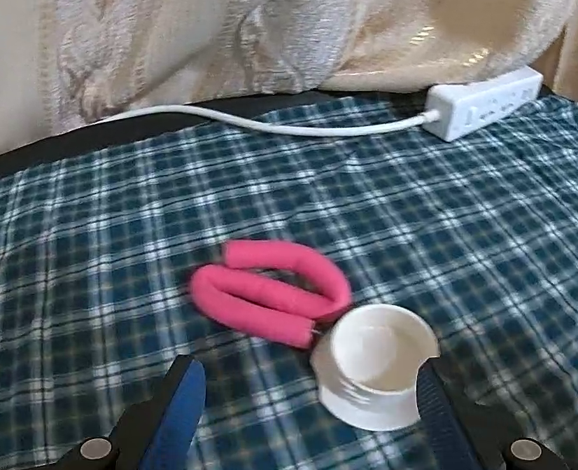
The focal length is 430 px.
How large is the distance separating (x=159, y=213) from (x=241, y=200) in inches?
2.23

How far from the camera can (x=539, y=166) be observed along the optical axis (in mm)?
340

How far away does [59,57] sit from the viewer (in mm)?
302

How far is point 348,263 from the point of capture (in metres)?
0.256

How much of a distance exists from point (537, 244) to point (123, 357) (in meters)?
0.274

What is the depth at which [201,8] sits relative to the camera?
0.294m

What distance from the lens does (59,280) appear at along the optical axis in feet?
0.798

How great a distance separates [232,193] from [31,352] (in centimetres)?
17.0

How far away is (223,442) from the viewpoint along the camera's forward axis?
0.177 metres

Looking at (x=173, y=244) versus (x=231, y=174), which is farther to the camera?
(x=231, y=174)

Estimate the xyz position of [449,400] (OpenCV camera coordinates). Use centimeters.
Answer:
(3.7, 3.8, 8.9)

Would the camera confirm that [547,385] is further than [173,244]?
No

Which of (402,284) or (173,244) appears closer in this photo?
(402,284)

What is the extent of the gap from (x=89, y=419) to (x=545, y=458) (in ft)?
0.631

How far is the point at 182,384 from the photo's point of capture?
0.328ft

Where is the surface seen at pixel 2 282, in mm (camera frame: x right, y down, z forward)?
(-190, 29, 239)

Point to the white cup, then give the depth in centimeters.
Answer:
(374, 368), 18.2 centimeters

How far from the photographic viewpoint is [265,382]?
200 millimetres
